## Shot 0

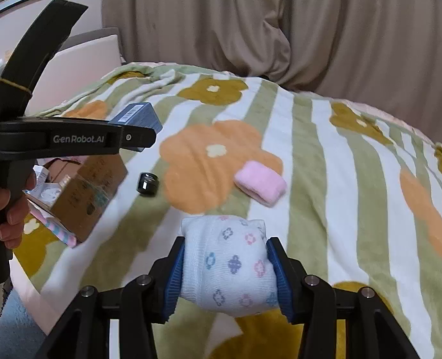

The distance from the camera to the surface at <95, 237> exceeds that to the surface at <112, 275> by 1.9 in.
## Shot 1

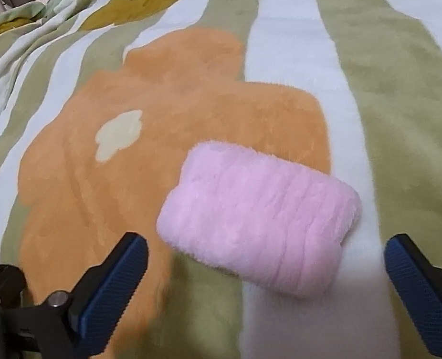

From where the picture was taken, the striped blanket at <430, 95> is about 4.9 in away.
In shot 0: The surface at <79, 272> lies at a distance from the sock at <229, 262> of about 10.4 in.
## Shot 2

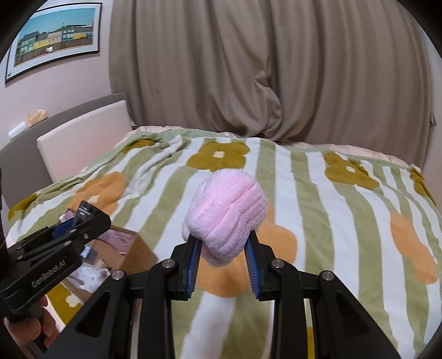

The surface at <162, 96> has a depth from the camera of 37.5 in.
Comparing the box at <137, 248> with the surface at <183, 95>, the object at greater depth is the surface at <183, 95>.
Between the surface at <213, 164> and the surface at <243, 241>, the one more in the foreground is the surface at <243, 241>.
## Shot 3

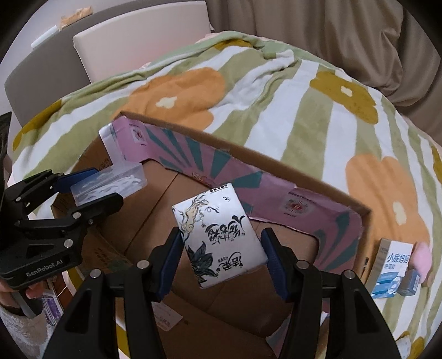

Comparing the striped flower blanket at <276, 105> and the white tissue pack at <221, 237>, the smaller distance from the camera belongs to the white tissue pack.
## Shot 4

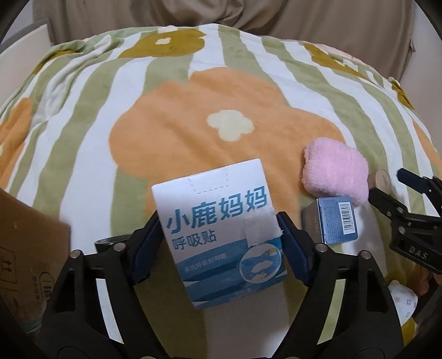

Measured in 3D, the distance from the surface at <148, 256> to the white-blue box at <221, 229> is 1.7 in.
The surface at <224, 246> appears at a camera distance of 3.4 in.
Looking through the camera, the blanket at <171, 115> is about 6.8 in away.
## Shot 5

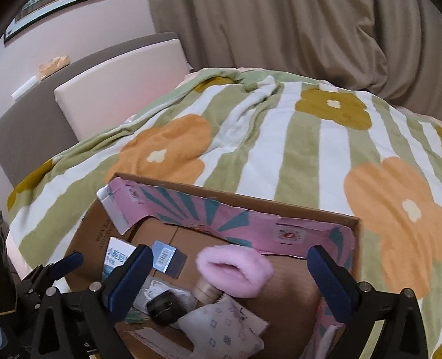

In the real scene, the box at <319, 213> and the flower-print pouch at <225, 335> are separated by 4.9 in, point to point.
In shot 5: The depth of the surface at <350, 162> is 11.5 in.
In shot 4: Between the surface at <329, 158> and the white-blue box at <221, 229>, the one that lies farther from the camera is the surface at <329, 158>.
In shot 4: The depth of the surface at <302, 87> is 9.5 in.
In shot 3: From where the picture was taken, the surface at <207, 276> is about 3.6 in away.
